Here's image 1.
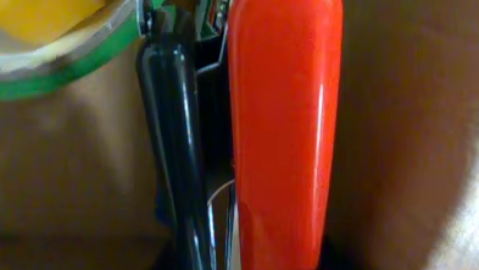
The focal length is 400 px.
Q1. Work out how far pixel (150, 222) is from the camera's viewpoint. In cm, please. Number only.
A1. 17.3

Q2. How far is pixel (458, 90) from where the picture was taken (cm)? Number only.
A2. 17.4

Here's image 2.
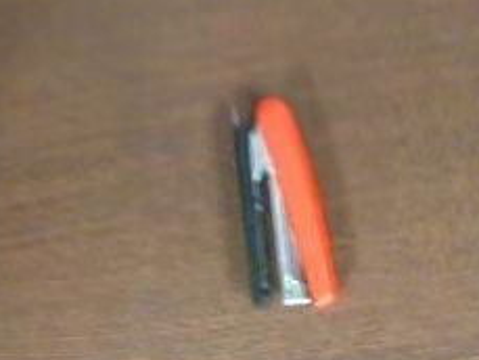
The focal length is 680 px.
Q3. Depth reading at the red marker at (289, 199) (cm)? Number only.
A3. 33.6

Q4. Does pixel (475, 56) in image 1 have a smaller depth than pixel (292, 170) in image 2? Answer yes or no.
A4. Yes

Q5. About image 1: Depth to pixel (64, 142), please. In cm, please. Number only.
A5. 15.0

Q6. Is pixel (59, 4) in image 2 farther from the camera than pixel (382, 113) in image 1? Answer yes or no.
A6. Yes

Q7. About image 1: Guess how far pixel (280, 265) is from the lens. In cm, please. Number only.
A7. 7.6

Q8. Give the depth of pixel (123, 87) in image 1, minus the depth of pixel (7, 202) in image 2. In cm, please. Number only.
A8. -25.5

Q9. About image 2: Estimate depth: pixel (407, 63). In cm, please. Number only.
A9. 35.3

